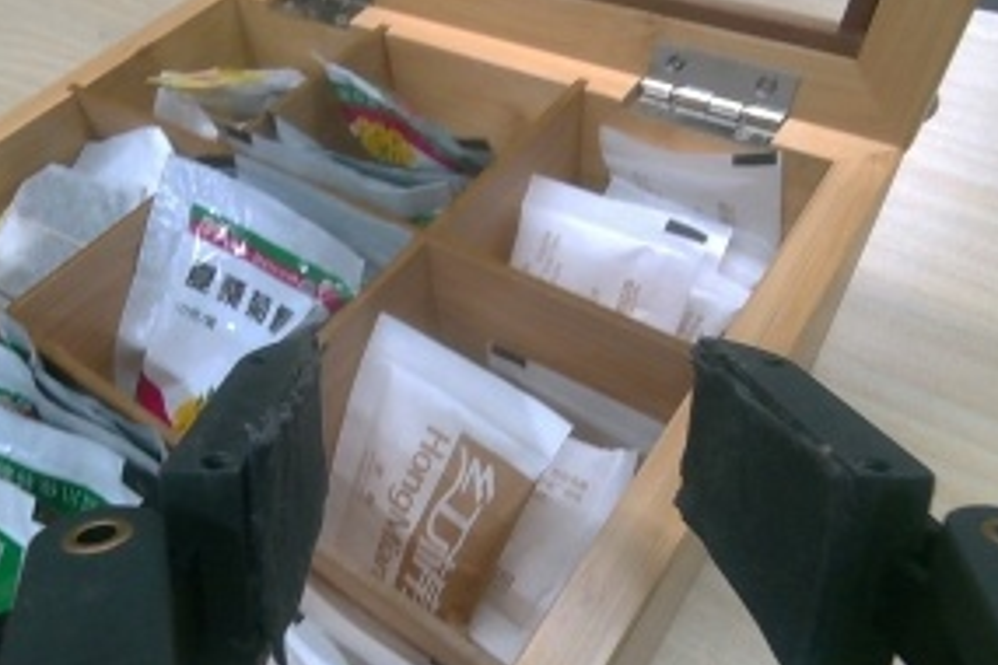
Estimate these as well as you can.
Question: The hinge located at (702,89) would fall on which page of a book spread, left or right, if the image is printed as-is?
a. left b. right
Answer: b

Question: Suppose a sheet of paper hides the photo's right half. Would most of the hinge be hidden?
a. no b. yes
Answer: b

